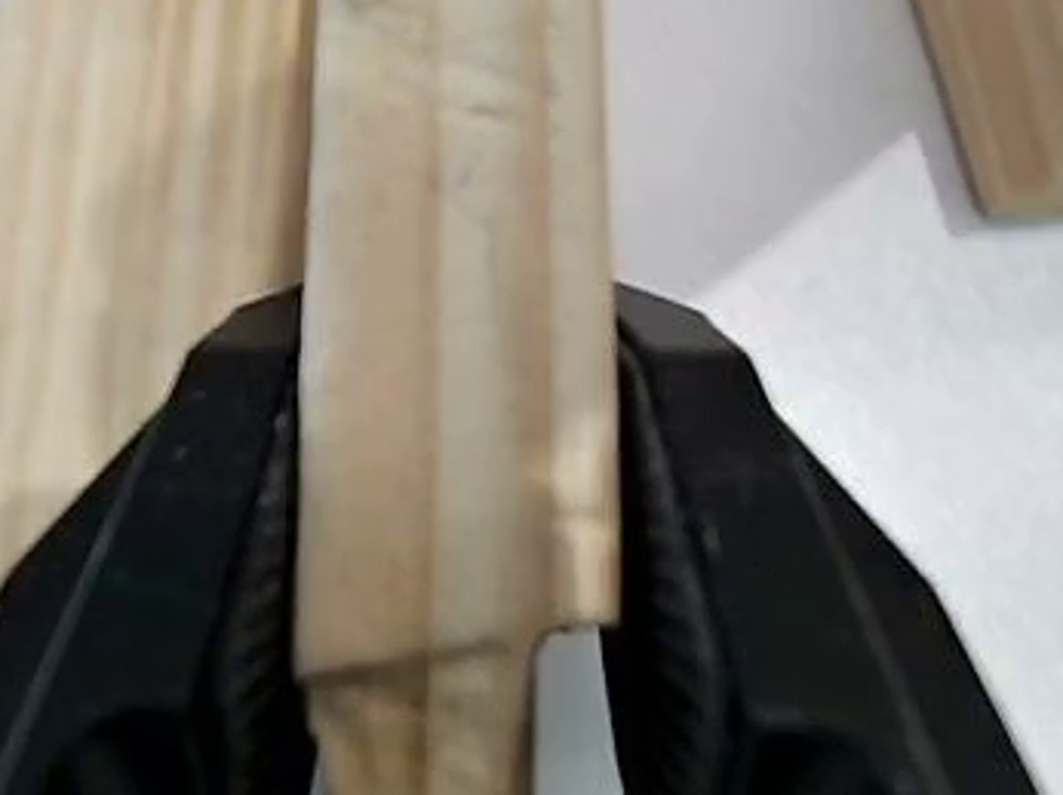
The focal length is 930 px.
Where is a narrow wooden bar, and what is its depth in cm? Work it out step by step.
Pixel: (447, 75)
Opposite edges: (305, 254), (609, 254)
Span in the image = 609 − 305 = 304 px
True span ≈ 2.4 cm
Depth = focal length × true span ÷ span in the image = 930 × 2.4 ÷ 304 = 7.3 cm
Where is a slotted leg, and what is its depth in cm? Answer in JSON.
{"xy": [105, 130], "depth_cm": 10.7}
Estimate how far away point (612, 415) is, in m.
0.07
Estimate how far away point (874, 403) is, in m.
0.10
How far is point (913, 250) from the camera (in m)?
0.11
